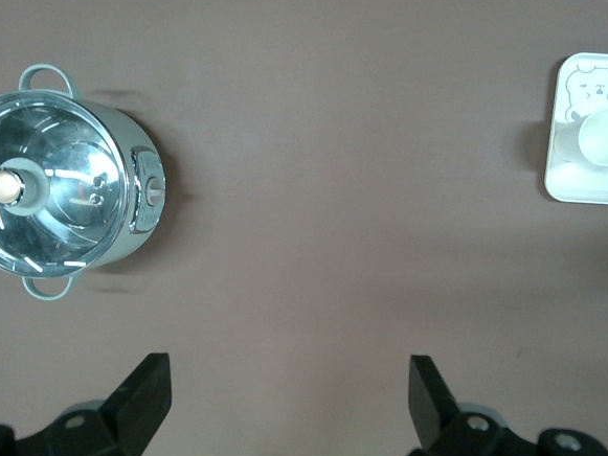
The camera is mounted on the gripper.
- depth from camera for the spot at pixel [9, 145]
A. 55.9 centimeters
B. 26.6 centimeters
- A
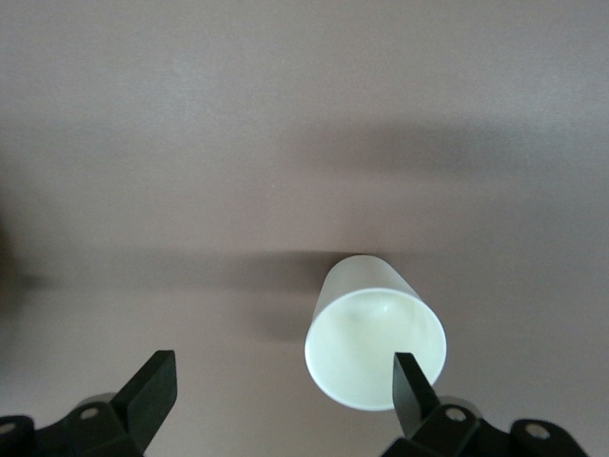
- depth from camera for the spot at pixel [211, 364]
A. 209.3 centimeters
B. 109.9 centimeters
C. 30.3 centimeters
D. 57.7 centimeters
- C
